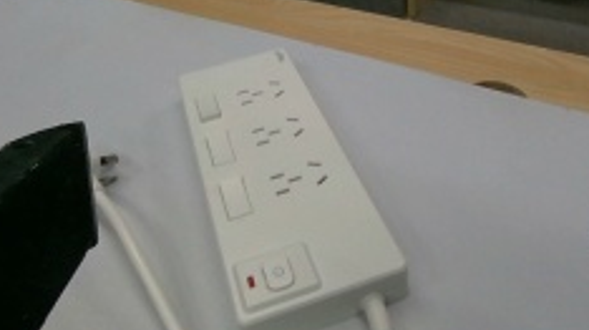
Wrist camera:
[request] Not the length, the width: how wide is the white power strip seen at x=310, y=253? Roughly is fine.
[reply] The span of the white power strip seen at x=310, y=253 from edge to edge is 0.08 metres.
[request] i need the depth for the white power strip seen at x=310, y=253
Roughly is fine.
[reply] The z-distance from the camera to the white power strip seen at x=310, y=253 is 0.27 metres.
